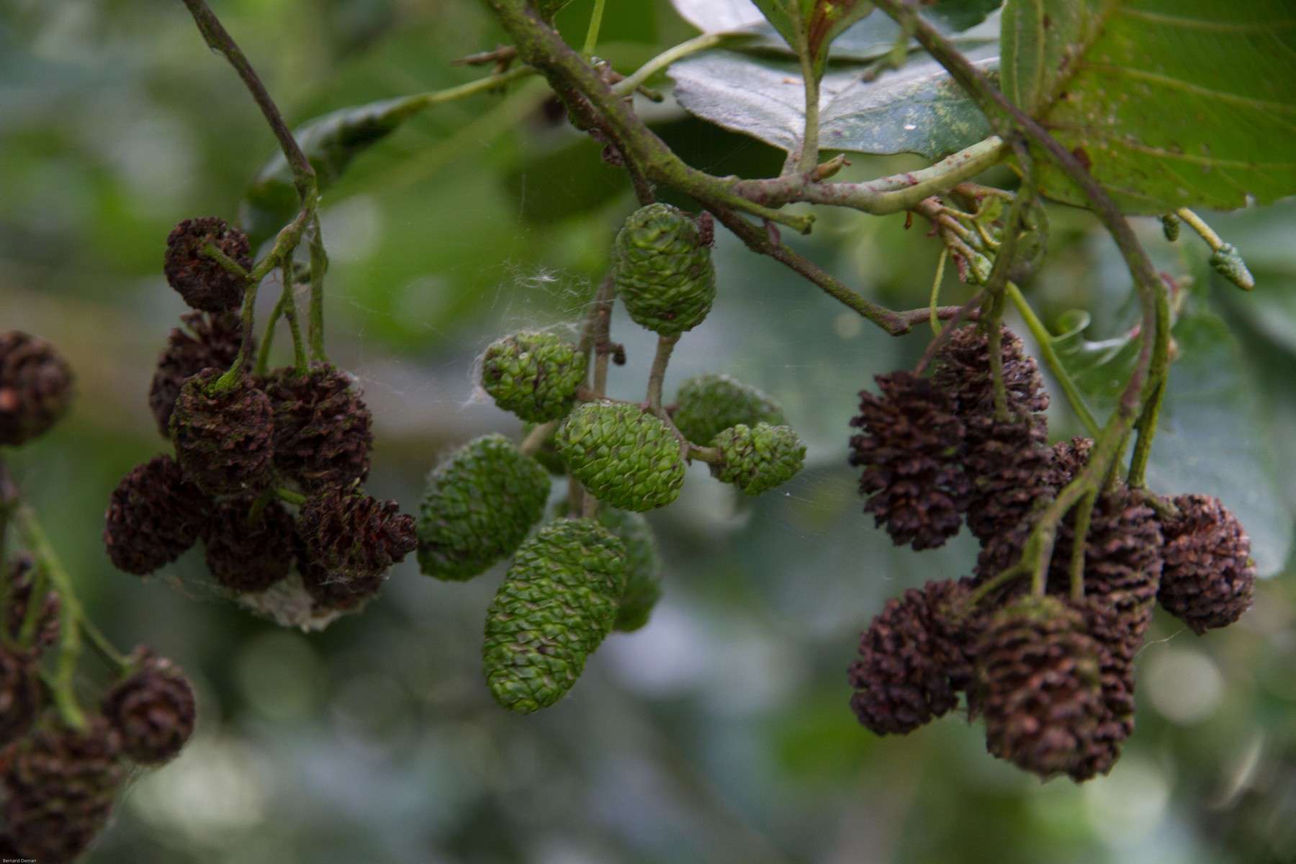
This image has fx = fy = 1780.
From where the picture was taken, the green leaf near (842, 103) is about 21.7 cm away.
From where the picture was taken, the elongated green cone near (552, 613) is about 20.1 cm away.
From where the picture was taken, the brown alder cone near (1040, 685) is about 15.9 cm away.
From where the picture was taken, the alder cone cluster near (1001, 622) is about 16.4 cm away.
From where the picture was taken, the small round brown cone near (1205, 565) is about 18.3 cm away.
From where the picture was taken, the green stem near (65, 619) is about 17.3 cm away.
